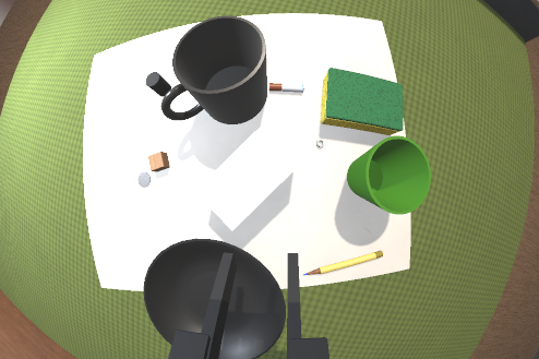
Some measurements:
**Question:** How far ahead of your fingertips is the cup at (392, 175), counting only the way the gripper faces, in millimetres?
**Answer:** approximately 150 mm

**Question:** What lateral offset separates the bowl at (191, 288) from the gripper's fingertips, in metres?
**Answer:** 0.117 m to the left

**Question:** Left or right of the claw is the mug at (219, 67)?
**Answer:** left

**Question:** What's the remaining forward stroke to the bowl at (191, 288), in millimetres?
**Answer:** approximately 82 mm

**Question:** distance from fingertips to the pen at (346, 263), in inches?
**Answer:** approximately 7.3 in

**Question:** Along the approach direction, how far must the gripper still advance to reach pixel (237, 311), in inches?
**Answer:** approximately 2.8 in

